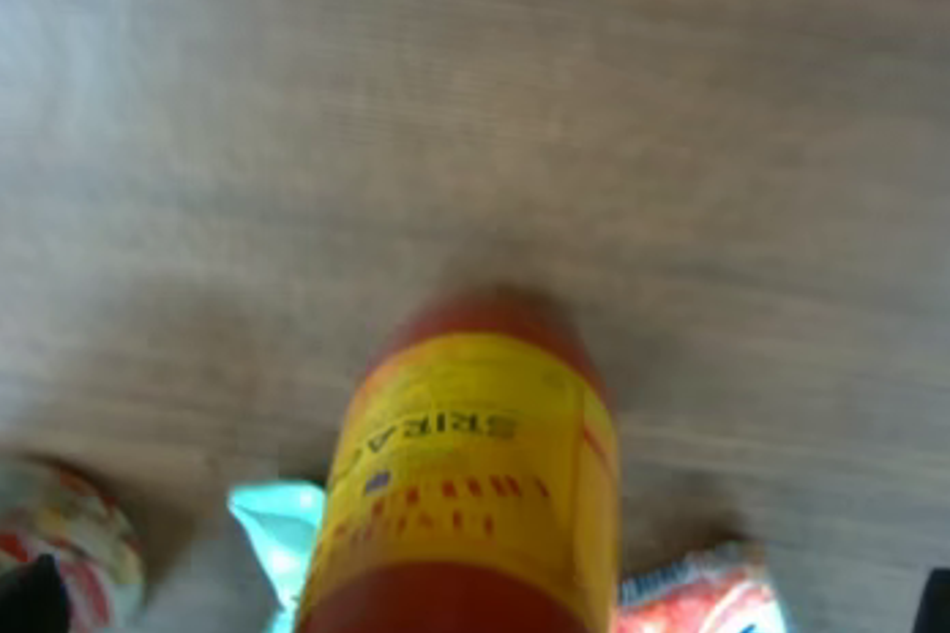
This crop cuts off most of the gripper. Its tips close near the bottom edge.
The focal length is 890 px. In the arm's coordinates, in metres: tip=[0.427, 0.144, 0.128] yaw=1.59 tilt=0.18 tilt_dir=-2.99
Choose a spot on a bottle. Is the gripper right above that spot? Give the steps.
Bottle: pixel (454, 549)
Where the gripper would land: (498, 380)
Gap right in the image ≈ -0.005 m
Gap up in the image ≈ -0.009 m
Image right, in the arm's axes = (cos(yaw), sin(yaw)) = (cos(1.59), sin(1.59)) = (-0.019, 1.000)
Image up, in the arm's axes = (-sin(yaw), cos(yaw)) = (-1.000, -0.019)
Move = gap right × image right + gap up × image up = -0.005 × (-0.019, 1.000) + (-0.009) × (-1.000, -0.019) = (0.009, -0.005) m
New position = tip + move = (0.427, 0.144) + (0.009, -0.005) = (0.436, 0.139) m
Distance to move = √(0.009² + (-0.005)²) = 0.010 m
Lined up (within 0.02 m)? 0.010 < 0.02, so yes
